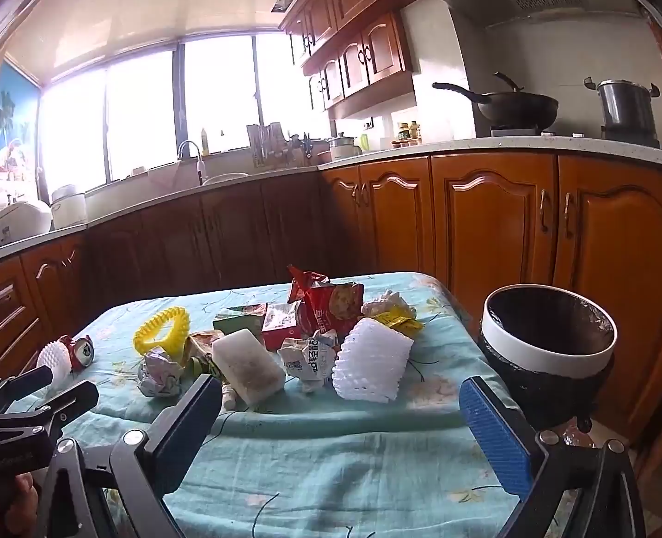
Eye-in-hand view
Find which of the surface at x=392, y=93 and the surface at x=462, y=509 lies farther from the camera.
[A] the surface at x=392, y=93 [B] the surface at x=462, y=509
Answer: A
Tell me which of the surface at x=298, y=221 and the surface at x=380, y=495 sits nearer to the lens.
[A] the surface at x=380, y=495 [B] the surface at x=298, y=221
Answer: A
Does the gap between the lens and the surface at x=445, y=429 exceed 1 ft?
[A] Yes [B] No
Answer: B
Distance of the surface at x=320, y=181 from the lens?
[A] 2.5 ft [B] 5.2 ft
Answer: B
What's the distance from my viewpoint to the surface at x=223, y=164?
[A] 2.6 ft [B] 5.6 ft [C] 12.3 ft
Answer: B
